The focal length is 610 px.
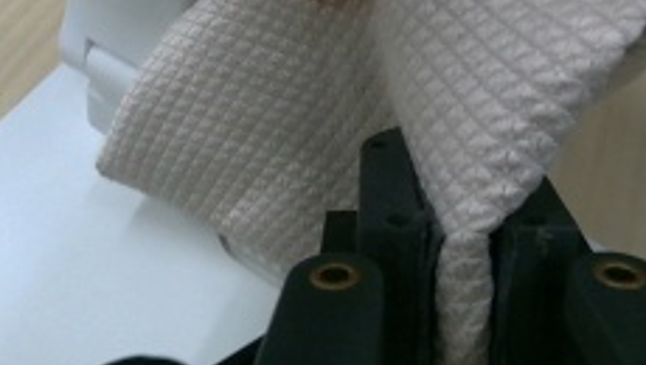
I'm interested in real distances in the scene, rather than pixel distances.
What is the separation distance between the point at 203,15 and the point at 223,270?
0.063 metres

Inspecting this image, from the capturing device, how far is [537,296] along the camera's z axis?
0.076m

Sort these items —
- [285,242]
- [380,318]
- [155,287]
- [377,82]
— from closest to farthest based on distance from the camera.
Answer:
[380,318] < [377,82] < [285,242] < [155,287]

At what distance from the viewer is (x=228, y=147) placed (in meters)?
0.119

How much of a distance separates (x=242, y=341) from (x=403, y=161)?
0.217 feet

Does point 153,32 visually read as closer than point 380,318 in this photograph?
No

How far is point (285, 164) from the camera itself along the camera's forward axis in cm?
12.1

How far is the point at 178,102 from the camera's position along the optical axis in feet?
0.375

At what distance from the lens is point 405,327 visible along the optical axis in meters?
0.079

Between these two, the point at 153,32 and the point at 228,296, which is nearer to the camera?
the point at 153,32

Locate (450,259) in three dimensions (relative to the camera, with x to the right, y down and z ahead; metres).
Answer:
(0.017, 0.010, 0.080)

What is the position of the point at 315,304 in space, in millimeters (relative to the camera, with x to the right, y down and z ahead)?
(-1, 13, 66)

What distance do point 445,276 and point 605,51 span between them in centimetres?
3.5

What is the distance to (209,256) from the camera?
5.94 inches

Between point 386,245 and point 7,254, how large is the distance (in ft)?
0.398

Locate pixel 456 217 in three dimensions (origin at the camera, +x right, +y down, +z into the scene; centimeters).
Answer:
(1.8, 0.5, 8.1)

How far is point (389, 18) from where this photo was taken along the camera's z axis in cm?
9.2

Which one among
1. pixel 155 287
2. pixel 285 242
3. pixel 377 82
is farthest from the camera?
pixel 155 287

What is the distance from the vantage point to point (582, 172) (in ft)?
0.532

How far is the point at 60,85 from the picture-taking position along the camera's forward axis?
0.609ft

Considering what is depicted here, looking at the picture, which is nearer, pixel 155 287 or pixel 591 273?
pixel 591 273
